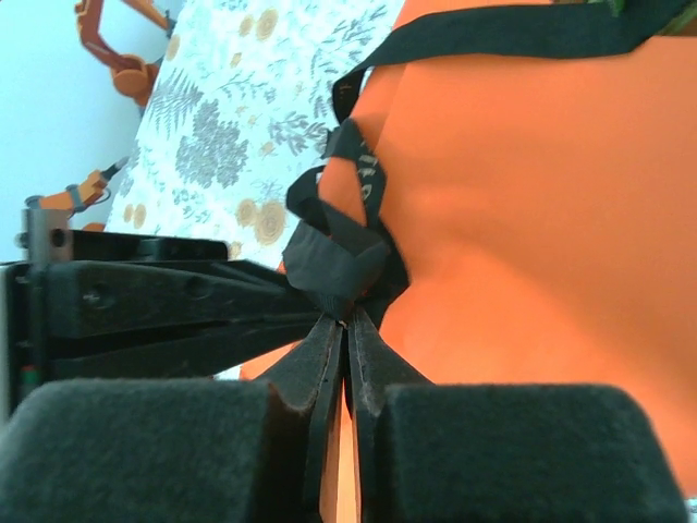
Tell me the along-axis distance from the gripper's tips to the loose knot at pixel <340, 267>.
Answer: About 1.7 cm.
